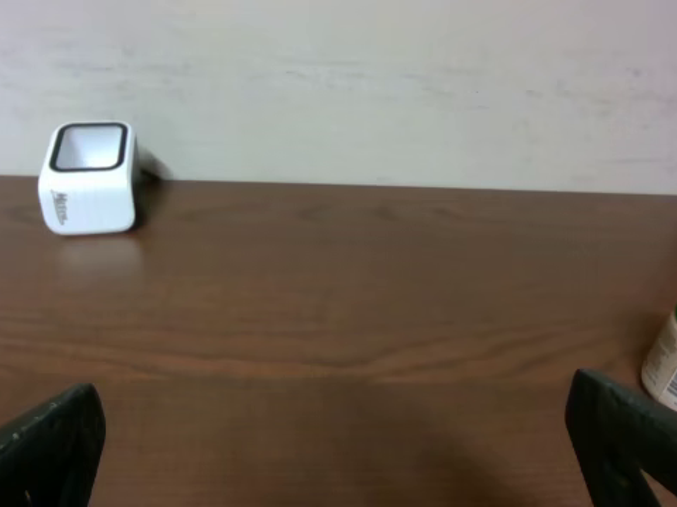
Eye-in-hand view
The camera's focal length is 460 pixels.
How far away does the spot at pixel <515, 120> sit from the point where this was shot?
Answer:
58 cm.
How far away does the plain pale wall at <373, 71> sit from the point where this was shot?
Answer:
55 cm.
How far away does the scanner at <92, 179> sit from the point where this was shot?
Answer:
44 cm.
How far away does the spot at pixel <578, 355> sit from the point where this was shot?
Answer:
35 cm.
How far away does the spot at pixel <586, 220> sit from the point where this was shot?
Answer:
56 cm.
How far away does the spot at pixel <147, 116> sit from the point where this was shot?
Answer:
56 cm.
